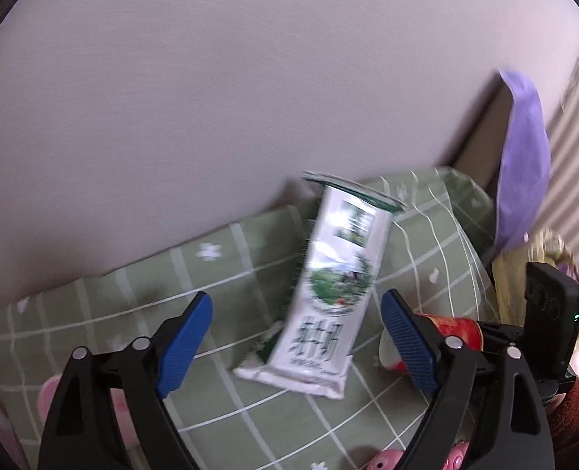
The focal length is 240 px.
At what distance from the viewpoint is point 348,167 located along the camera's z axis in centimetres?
21.2

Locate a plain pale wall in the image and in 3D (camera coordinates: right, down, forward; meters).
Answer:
(220, 100), at (-0.037, -0.072, 0.110)

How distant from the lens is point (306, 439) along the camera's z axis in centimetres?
13.4

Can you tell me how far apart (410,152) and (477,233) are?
0.671 ft

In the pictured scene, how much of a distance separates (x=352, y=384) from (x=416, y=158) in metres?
0.259

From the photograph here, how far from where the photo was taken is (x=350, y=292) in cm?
16.7

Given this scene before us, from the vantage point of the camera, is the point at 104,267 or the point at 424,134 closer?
the point at 104,267

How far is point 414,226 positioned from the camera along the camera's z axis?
229mm

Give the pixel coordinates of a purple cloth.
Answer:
[525, 159]

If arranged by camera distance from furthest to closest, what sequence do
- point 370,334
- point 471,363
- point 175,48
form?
point 370,334 → point 175,48 → point 471,363

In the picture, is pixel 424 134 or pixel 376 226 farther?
pixel 424 134

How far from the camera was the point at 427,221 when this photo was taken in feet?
0.781

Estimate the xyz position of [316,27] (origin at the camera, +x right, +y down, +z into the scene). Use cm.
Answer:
(1.4, -11.1, 9.3)

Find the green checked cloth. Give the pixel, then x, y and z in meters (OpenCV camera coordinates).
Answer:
(102, 296), at (-0.152, 0.049, 0.147)

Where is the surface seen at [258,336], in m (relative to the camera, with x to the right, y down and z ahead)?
(-0.024, 0.079, 0.176)

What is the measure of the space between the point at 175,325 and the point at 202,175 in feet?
0.322

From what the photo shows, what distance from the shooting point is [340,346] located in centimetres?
16.2

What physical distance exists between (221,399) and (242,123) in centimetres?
18.7

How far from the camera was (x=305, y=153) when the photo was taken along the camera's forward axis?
174 millimetres

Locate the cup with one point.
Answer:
[455,331]

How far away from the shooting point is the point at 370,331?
0.666 feet
